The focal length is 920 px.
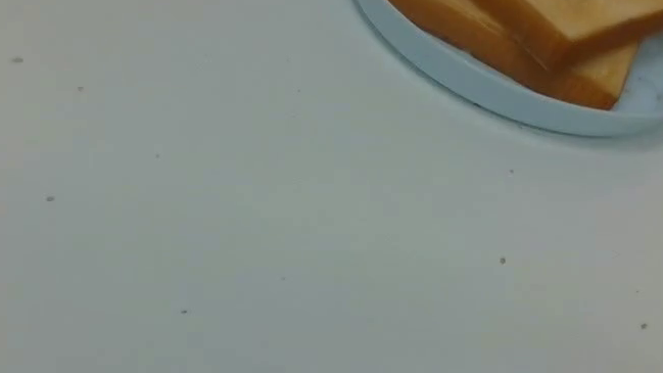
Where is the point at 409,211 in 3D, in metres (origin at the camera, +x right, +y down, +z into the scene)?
(0.029, 0.009, 0.345)

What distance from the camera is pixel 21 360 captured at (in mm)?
241

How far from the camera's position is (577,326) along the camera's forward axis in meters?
0.328

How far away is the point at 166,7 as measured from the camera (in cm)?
38.8

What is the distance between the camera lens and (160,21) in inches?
14.95

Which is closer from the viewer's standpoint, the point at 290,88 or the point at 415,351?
the point at 415,351

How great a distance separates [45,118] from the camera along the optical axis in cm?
31.5

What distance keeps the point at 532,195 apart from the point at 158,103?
0.503 ft

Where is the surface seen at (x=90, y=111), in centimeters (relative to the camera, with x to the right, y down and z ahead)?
(-8.4, -2.6, 32.5)

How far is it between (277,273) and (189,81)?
0.322 ft

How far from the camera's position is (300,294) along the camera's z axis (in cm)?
29.4

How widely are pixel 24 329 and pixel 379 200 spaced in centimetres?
14.3

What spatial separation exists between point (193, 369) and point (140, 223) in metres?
0.058

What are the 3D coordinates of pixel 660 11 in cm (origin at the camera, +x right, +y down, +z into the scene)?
(14.6, -7.7, 42.6)

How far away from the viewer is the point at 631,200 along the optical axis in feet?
1.304

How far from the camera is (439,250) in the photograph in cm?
33.4

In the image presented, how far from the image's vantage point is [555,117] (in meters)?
0.389

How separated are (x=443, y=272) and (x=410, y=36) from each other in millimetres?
121

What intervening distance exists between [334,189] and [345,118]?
4.5 centimetres

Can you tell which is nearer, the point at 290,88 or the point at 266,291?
the point at 266,291
